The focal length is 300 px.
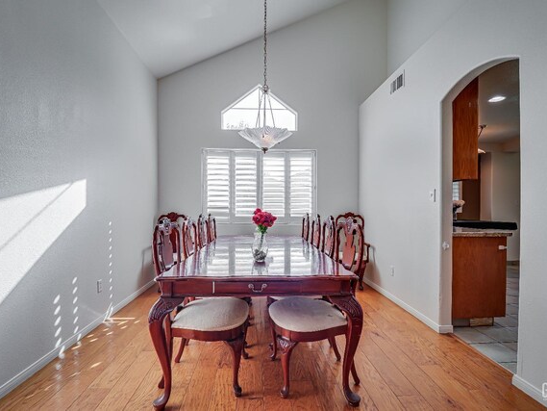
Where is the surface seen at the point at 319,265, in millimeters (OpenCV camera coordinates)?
(323, 417, 2117)

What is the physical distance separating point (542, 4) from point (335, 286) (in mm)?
2075

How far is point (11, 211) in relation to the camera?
193 cm

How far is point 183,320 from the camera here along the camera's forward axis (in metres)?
1.86

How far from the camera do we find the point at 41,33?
2.21 meters

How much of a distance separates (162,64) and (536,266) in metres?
4.79

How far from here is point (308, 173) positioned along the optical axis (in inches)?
196

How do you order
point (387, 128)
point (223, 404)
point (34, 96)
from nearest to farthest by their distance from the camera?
point (223, 404), point (34, 96), point (387, 128)

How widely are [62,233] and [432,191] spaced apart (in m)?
3.27

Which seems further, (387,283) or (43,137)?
(387,283)

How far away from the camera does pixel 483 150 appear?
6.23m

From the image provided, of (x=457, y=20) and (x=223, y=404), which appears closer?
(x=223, y=404)

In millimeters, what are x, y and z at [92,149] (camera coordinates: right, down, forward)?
(-1734, -535, 2894)

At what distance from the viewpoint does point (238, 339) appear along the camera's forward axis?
184cm

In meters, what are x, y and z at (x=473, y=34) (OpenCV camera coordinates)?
(1.58, -1.35, 2.39)

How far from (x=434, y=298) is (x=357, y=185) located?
2452mm

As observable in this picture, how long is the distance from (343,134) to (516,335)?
341cm

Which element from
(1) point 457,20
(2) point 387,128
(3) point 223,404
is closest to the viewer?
(3) point 223,404

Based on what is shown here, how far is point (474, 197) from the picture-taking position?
261 inches

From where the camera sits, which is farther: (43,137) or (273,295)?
(43,137)

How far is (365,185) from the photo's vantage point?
185 inches

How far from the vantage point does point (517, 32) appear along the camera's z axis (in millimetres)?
1993

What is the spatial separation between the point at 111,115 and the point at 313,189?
306 cm
